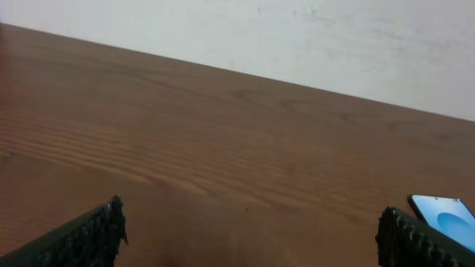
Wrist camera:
Q: Measure the gap from the fingertips to the phone near (443,212). (Unit: centimeters) Digits only.
A: 36.4
